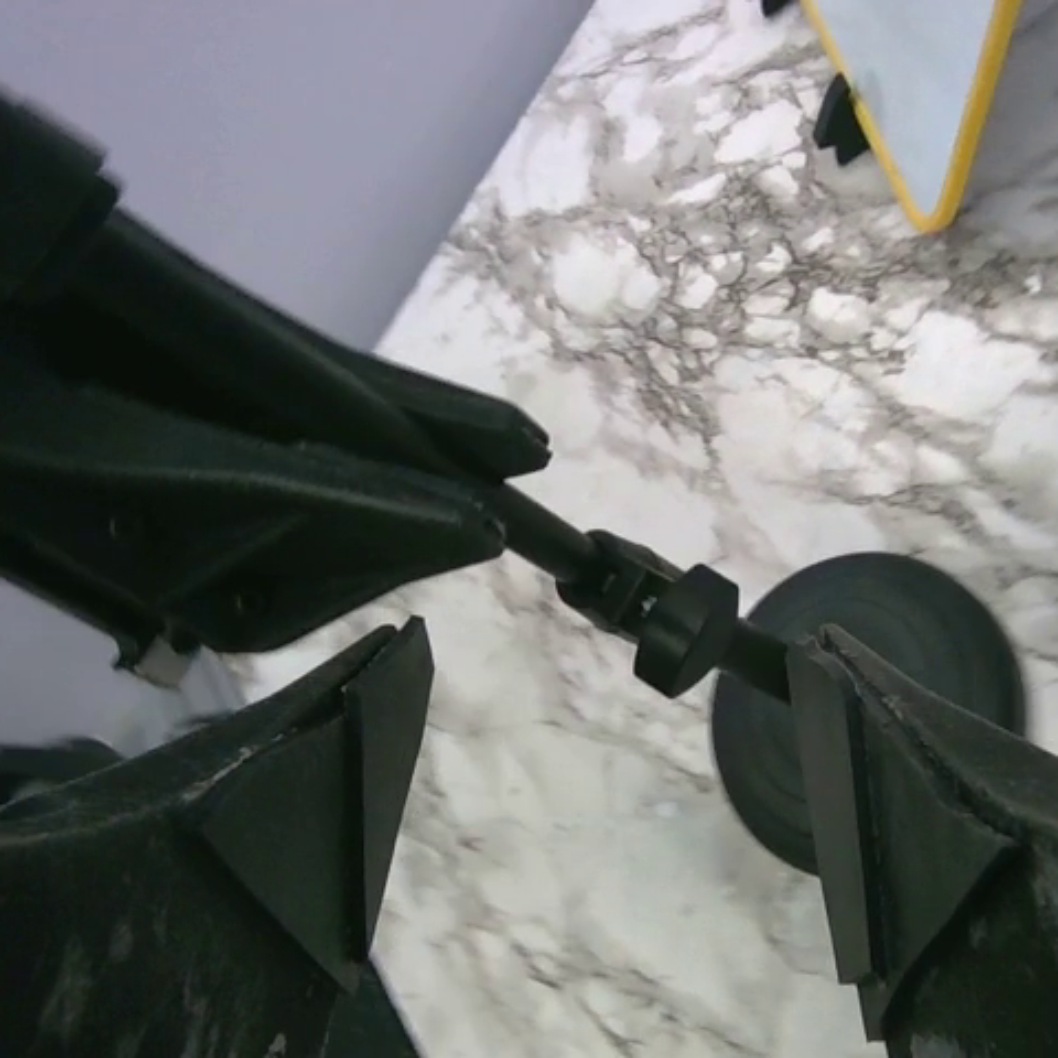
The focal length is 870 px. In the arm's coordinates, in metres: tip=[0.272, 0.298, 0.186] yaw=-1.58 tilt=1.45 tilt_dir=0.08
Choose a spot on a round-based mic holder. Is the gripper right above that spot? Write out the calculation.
Round-based mic holder: at (902, 607)
Spot straight below the gripper: (981, 824)
Gap right in the picture ~ -0.010 m
Gap up in the picture ~ 0.074 m
Picture right, in the arm's axes = (cos(yaw), sin(yaw)) = (cos(-1.58), sin(-1.58)) = (-0.009, -1.000)
Picture up, in the arm's axes = (-sin(yaw), cos(yaw)) = (1.000, -0.009)
Move = gap right * picture right + gap up * picture up = -0.010 * (-0.009, -1.000) + 0.074 * (1.000, -0.009) = (0.074, 0.009) m
Target = tip + move = (0.272, 0.298) + (0.074, 0.009) = (0.346, 0.307) m
Distance to move = sqrt(0.074**2 + 0.009**2) = 0.075 m
Lined up (within 0.02 m)? 0.075 >= 0.02, so no
